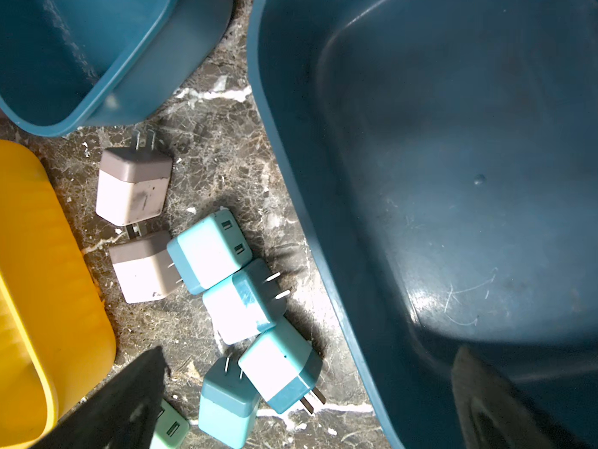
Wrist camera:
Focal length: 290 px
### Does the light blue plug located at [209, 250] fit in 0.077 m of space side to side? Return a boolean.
True

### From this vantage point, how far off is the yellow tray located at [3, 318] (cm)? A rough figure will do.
It's about 30 cm away.

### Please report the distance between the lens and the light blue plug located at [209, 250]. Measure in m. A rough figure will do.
Around 0.19 m.

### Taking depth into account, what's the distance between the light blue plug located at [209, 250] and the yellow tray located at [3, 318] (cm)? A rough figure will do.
Approximately 29 cm.

